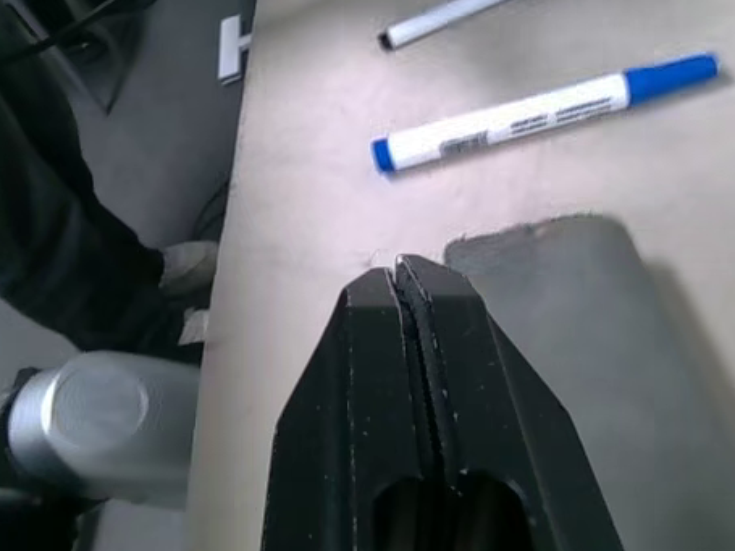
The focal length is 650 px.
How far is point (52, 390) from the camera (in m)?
0.401
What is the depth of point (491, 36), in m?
0.279
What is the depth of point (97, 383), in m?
0.408
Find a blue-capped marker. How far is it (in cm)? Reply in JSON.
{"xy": [532, 115], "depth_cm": 23.1}
